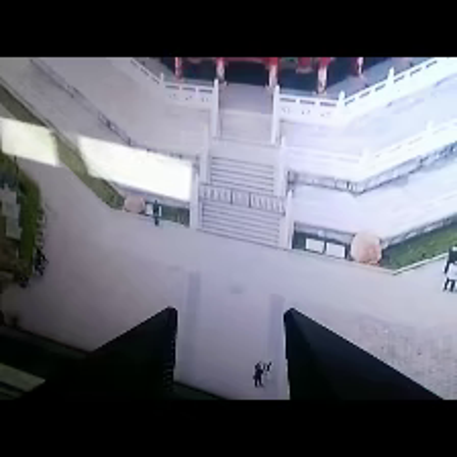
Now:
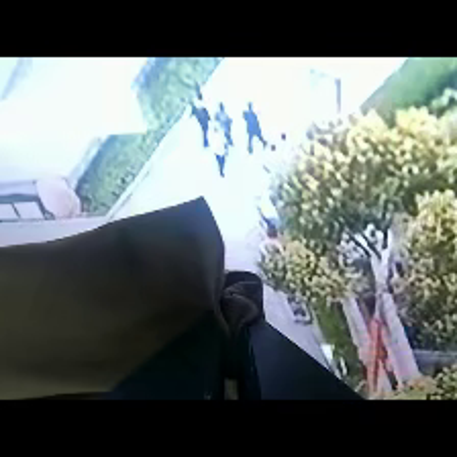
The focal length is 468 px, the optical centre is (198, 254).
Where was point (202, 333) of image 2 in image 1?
on the gripper
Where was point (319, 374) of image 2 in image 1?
on the gripper
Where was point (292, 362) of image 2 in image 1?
on the gripper
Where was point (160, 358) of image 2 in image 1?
on the gripper
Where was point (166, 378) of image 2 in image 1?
on the gripper
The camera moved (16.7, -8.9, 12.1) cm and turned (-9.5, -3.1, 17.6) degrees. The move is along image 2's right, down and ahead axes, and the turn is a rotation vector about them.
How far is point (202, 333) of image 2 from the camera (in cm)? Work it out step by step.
In image 1: it moves with the camera, so can't triangulate
Estimated depth ~ 13.7 cm
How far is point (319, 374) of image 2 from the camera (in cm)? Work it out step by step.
In image 1: it moves with the camera, so can't triangulate
Estimated depth ~ 11.0 cm
